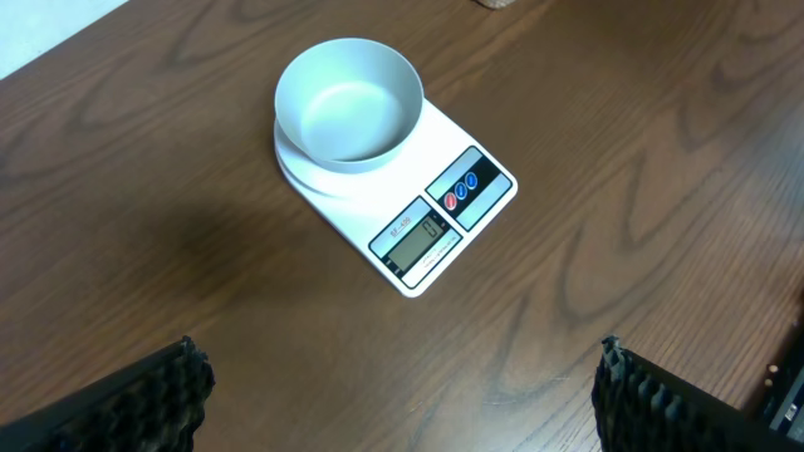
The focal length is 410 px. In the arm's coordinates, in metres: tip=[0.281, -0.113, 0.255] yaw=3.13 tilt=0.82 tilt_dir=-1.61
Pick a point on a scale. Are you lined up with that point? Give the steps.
Scale: pixel (408, 209)
Going straight down, the gripper lands at: (396, 376)
Offset right in the picture ~ 0.010 m
Offset up in the picture ~ 0.141 m
Picture right, in the arm's axes = (cos(yaw), sin(yaw)) = (cos(3.13), sin(3.13)) = (-1.000, 0.012)
Picture up, in the arm's axes = (-sin(yaw), cos(yaw)) = (-0.012, -1.000)
Move = offset right * picture right + offset up * picture up = 0.010 * (-1.000, 0.012) + 0.141 * (-0.012, -1.000) = (-0.012, -0.141) m
Target = tip + move = (0.281, -0.113) + (-0.012, -0.141) = (0.269, -0.254) m
Length of the move = sqrt((-0.012)**2 + (-0.141)**2) = 0.142 m
Lined up (within 0.02 m)? 0.142 >= 0.02, so no
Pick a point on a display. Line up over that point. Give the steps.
Display: pixel (429, 231)
Going straight down, the gripper lands at: (396, 376)
Offset right in the picture ~ 0.028 m
Offset up in the picture ~ 0.121 m
Picture right, in the arm's axes = (cos(yaw), sin(yaw)) = (cos(3.13), sin(3.13)) = (-1.000, 0.012)
Picture up, in the arm's axes = (-sin(yaw), cos(yaw)) = (-0.012, -1.000)
Move = offset right * picture right + offset up * picture up = 0.028 * (-1.000, 0.012) + 0.121 * (-0.012, -1.000) = (-0.029, -0.121) m
Target = tip + move = (0.281, -0.113) + (-0.029, -0.121) = (0.252, -0.234) m
Length of the move = sqrt((-0.029)**2 + (-0.121)**2) = 0.124 m
Lined up to begin with (within 0.02 m)? 0.124 >= 0.02, so no
